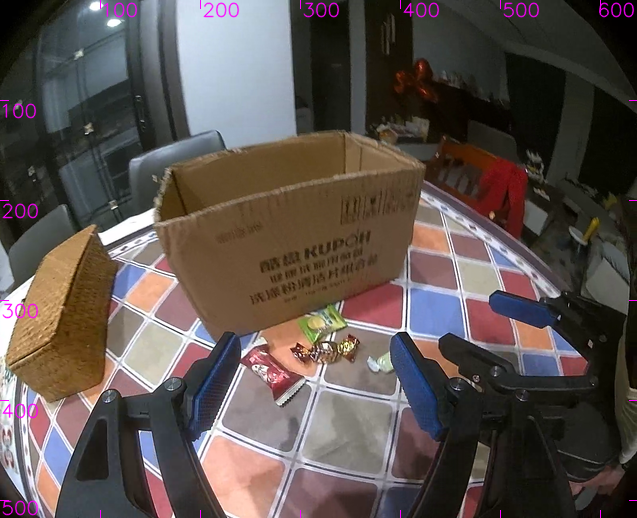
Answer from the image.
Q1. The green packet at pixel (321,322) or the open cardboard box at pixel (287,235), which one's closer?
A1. the open cardboard box

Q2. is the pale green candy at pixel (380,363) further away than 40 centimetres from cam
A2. no

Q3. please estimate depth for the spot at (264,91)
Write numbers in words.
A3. one hundred four centimetres

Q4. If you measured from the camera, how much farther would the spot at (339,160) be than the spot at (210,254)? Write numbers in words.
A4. fifteen centimetres

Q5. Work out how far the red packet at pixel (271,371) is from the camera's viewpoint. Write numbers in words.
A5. twenty centimetres

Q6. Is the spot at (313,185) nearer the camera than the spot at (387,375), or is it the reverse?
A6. the spot at (313,185)

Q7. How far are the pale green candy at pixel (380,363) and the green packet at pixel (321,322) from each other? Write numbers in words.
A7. seven centimetres

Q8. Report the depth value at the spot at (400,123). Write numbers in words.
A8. two hundred twenty-four centimetres

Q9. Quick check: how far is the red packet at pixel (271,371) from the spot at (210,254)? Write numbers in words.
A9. eleven centimetres

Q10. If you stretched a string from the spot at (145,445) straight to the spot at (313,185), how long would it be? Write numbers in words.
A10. twenty-eight centimetres

